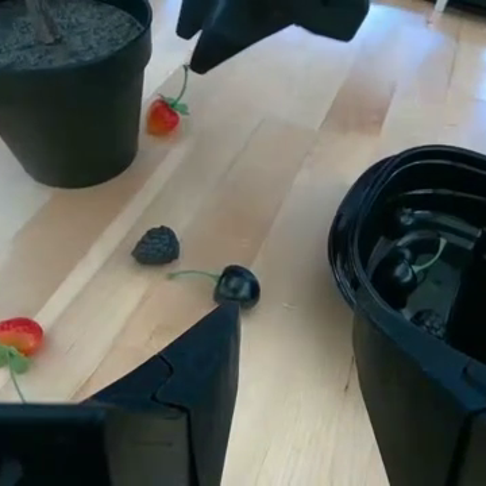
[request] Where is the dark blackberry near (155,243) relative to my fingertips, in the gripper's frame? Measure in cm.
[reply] 6.7 cm left; 2.9 cm down; 14.1 cm forward
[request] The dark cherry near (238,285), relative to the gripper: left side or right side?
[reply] left
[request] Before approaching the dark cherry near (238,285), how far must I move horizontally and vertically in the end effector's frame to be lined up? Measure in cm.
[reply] 1.9 cm left; 4.5 cm down
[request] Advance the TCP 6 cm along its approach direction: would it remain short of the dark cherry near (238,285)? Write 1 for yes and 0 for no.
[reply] 1
